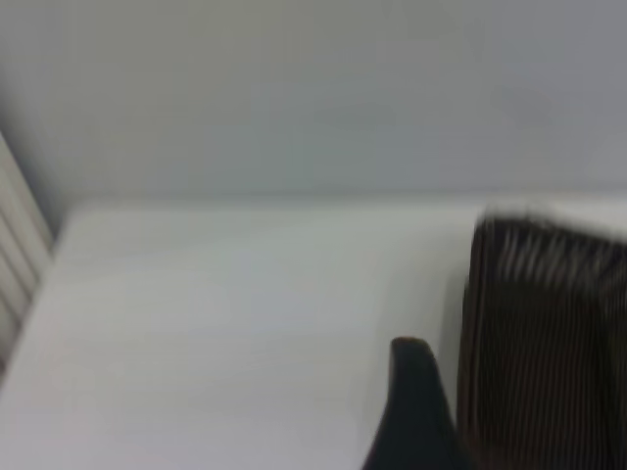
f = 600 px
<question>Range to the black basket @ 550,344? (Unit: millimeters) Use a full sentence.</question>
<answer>From the viewpoint of this photo, the black basket @ 550,344 is 654 millimeters away.</answer>
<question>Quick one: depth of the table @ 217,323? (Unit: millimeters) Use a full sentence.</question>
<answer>The camera is separated from the table @ 217,323 by 684 millimeters.</answer>
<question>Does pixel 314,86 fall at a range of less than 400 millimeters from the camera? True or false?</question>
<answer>False.</answer>
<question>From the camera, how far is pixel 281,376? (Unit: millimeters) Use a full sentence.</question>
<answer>The distance between the lens and pixel 281,376 is 636 millimeters.</answer>
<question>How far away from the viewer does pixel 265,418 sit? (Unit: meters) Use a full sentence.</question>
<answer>Measured from the camera, pixel 265,418 is 0.602 meters away.</answer>
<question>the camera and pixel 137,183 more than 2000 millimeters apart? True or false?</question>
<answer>False.</answer>
